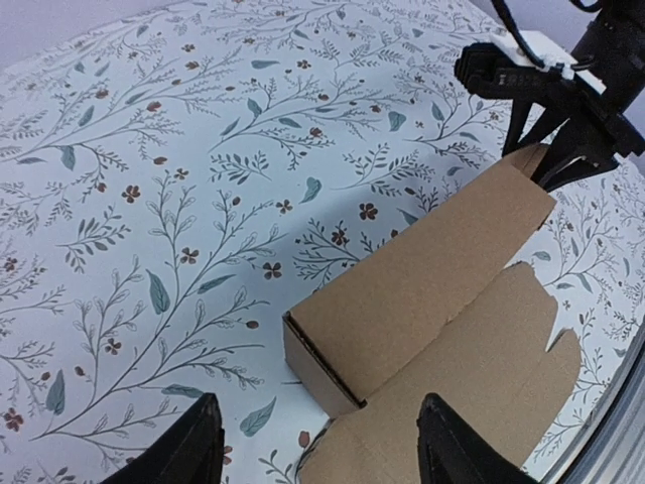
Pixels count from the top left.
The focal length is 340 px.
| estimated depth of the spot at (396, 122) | 33.8 cm |
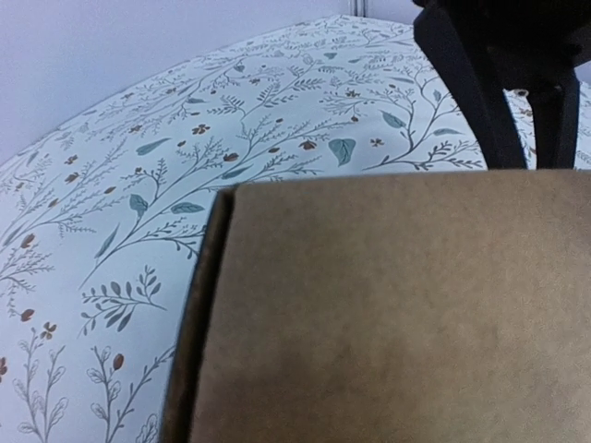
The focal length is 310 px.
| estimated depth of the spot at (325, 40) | 43.2 cm |
